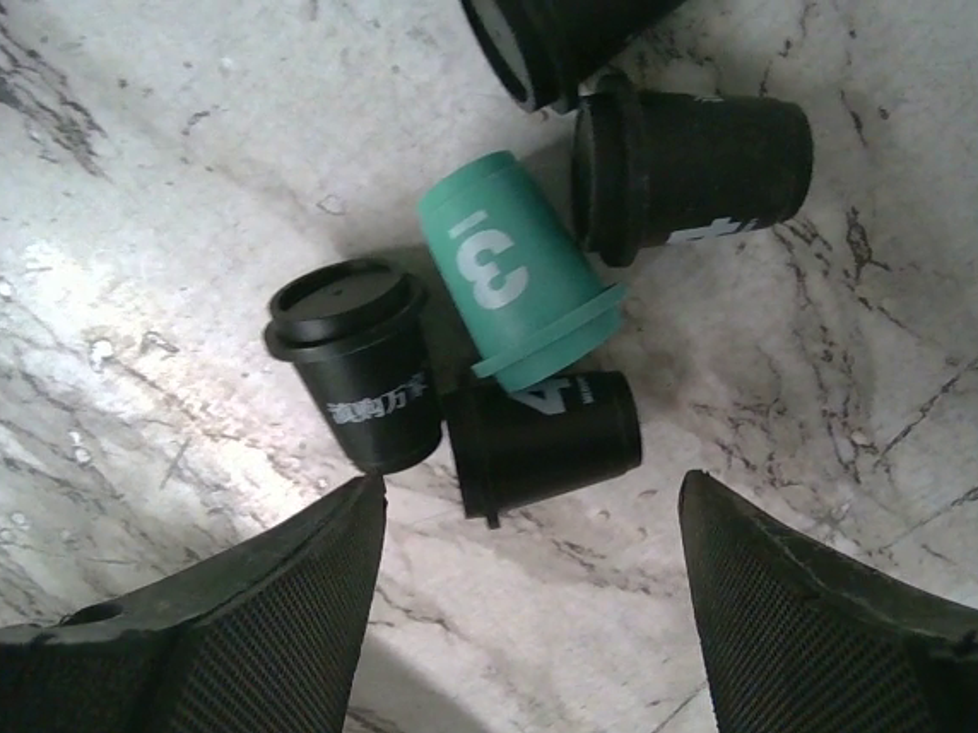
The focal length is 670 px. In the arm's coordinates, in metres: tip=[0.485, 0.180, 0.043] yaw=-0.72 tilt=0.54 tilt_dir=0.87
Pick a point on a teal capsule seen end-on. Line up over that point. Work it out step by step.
Teal capsule seen end-on: pixel (536, 308)
Going straight down, the gripper lands at: (516, 495)
Gap right in the image ~ 0.004 m
Gap up in the image ~ 0.042 m
Image right, in the arm's axes = (cos(yaw), sin(yaw)) = (cos(-0.72), sin(-0.72)) = (0.752, -0.659)
Image up, in the arm's axes = (-sin(yaw), cos(yaw)) = (0.659, 0.752)
Move = gap right * image right + gap up * image up = 0.004 * (0.752, -0.659) + 0.042 * (0.659, 0.752) = (0.031, 0.029) m
Target = tip + move = (0.485, 0.180) + (0.031, 0.029) = (0.516, 0.209) m
Distance to move = sqrt(0.031**2 + 0.029**2) = 0.042 m
Lined up already (within 0.02 m)? 0.042 >= 0.02, so no
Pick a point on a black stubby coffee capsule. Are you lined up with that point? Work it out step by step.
Black stubby coffee capsule: pixel (559, 436)
Going straight down, the gripper lands at: (516, 495)
Gap right in the image ~ 0.009 m
Gap up in the image ~ 0.014 m
Image right, in the arm's axes = (cos(yaw), sin(yaw)) = (cos(-0.72), sin(-0.72)) = (0.752, -0.659)
Image up, in the arm's axes = (-sin(yaw), cos(yaw)) = (0.659, 0.752)
Move = gap right * image right + gap up * image up = 0.009 * (0.752, -0.659) + 0.014 * (0.659, 0.752) = (0.016, 0.005) m
Target = tip + move = (0.485, 0.180) + (0.016, 0.005) = (0.501, 0.185) m
Distance to move = sqrt(0.016**2 + 0.005**2) = 0.017 m
Lined up (within 0.02 m)? 0.017 < 0.02, so yes
